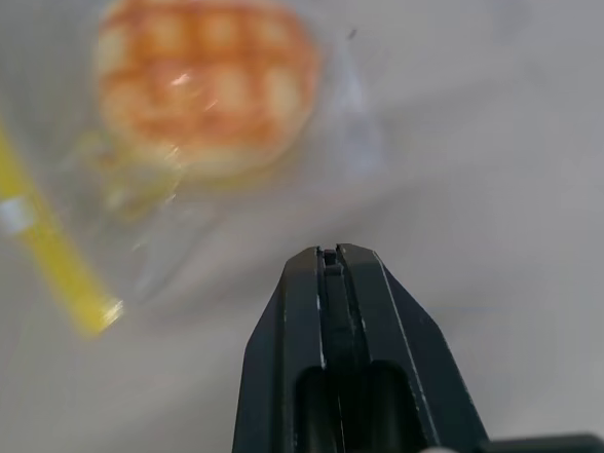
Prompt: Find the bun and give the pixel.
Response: (209, 78)

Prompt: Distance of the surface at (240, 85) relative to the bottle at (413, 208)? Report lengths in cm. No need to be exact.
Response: No bottle in view, so I can't say.

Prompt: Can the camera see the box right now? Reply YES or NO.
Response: NO.

